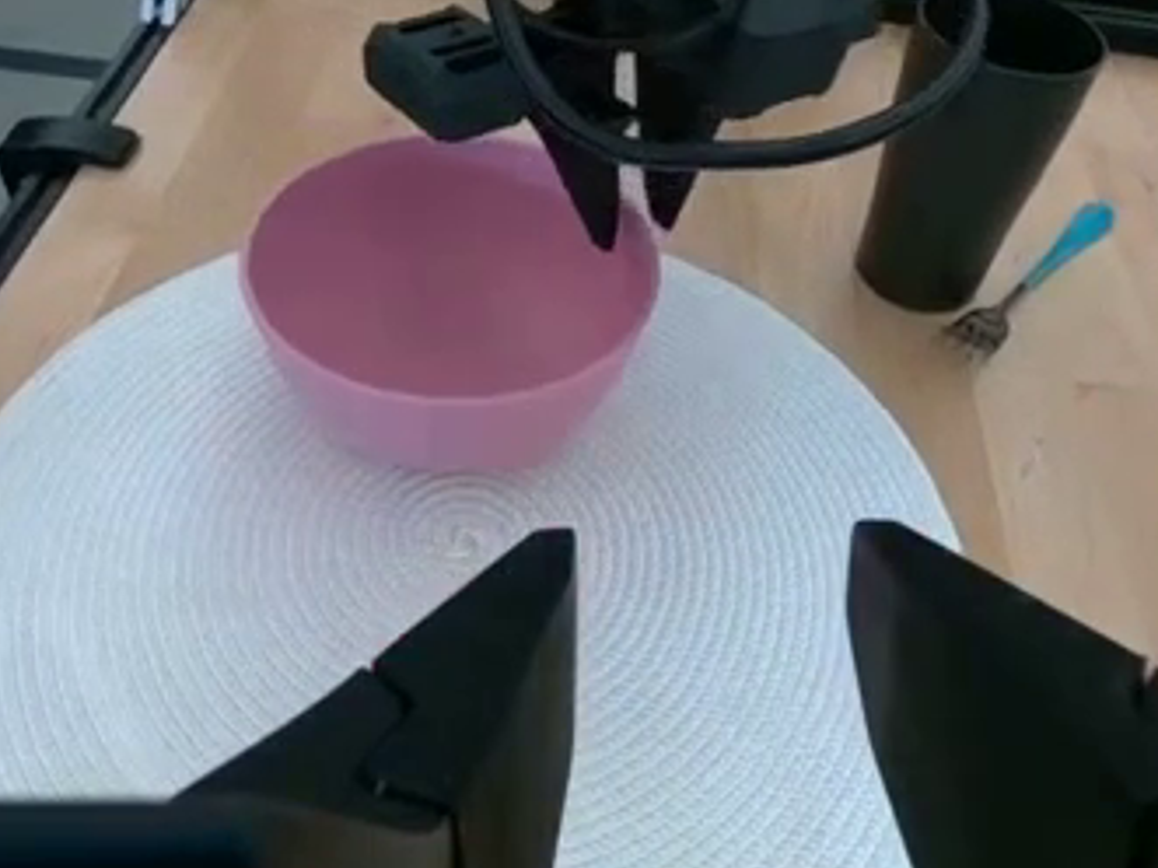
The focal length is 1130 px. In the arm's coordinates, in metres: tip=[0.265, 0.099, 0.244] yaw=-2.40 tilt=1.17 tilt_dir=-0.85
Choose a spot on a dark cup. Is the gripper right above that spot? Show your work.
Dark cup: pixel (963, 162)
Going straight down, the gripper lands: below the picture
Error right in the picture: about 0.146 m
Error up in the picture: about 0.326 m
Picture right, in the arm's axes = (cos(yaw), sin(yaw)) = (cos(-2.40), sin(-2.40)) = (-0.737, -0.675)
Picture up, in the arm's axes = (-sin(yaw), cos(yaw)) = (0.675, -0.737)
Move = error right * picture right + error up * picture up = 0.146 * (-0.737, -0.675) + 0.326 * (0.675, -0.737) = (0.112, -0.339) m
Goal = tip + move = (0.265, 0.099) + (0.112, -0.339) = (0.377, -0.240) m
Distance to move = sqrt(0.112^2 + (-0.339)^2) = 0.357 m
Lined up (within 0.02 m)? 0.357 >= 0.02, so no
